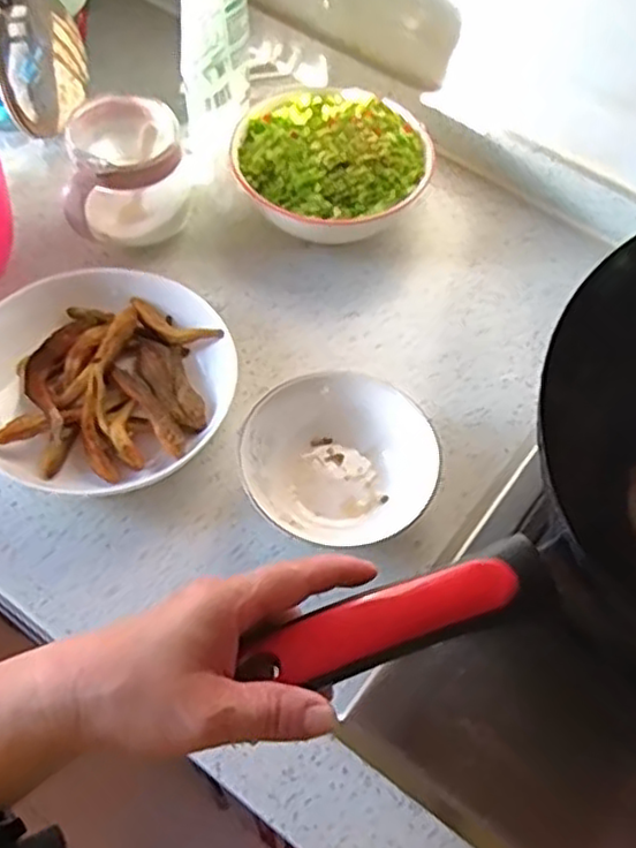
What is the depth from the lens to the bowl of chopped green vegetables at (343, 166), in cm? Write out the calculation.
Opposite edges: (228, 161), (435, 161)
True size parallel to the image plane: about 18.3 cm
Apparent size = 435 - 228 = 207 px
Focal length: about 770 px
Depth = focal length * true size / apparent size = 770 * 18.3 / 207 = 68.1 cm
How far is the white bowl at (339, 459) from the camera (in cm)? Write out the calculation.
Opposite edges: (238, 459), (442, 459)
True size parallel to the image plane: about 14.5 cm
Apparent size = 442 - 238 = 204 px
Depth = focal length * true size / apparent size = 770 * 14.5 / 204 = 54.7 cm
